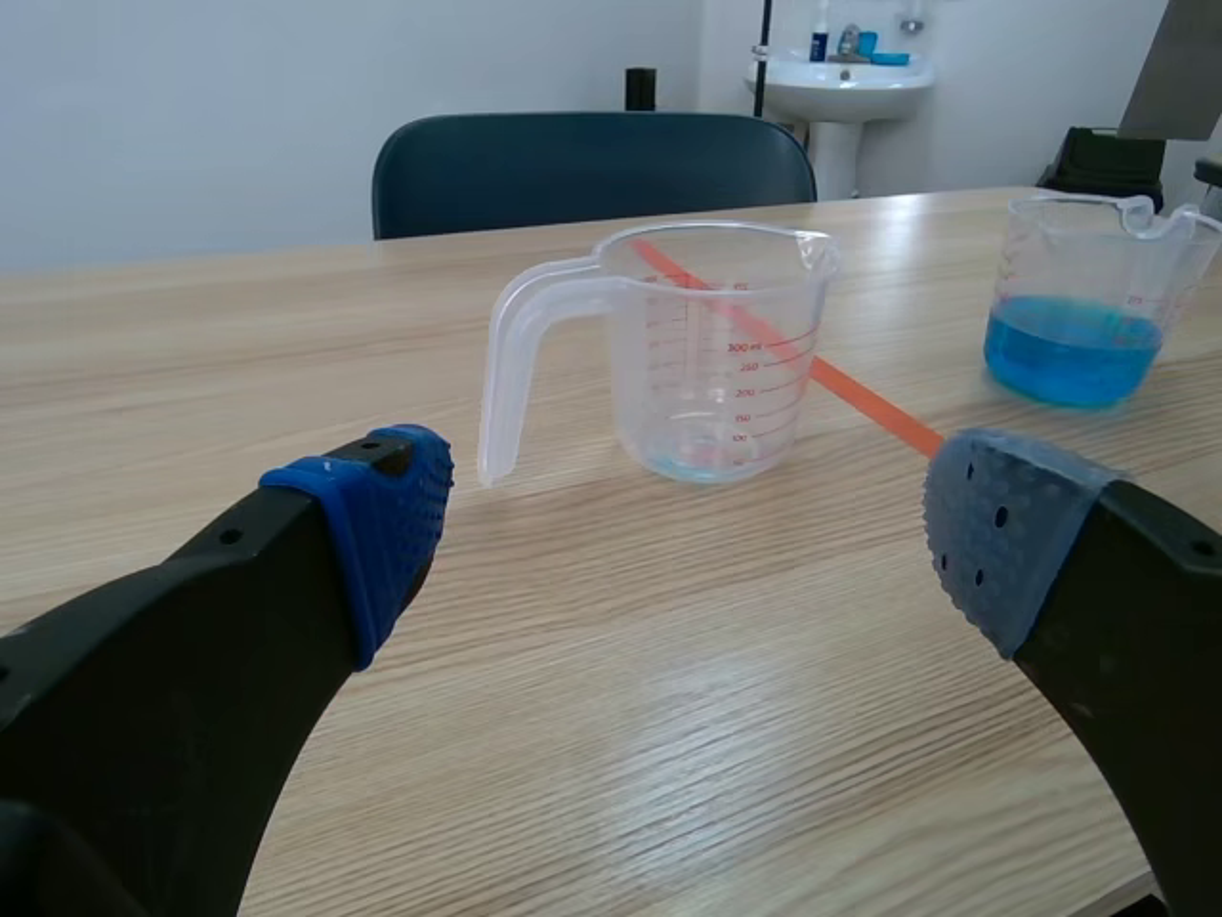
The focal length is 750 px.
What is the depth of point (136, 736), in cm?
6.7
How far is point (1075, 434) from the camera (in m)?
0.354
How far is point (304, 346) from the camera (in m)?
0.423
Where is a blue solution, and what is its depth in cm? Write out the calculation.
Pixel: (1066, 352)
Edges: (1058, 401), (1083, 299)
Span in pixels = √((1083 − 1058)² + (401 − 299)²) = 105 px
Actual span ≈ 5.1 cm
Depth = focal length × actual span ÷ span in pixels = 750 × 5.1 ÷ 105 = 36.4 cm
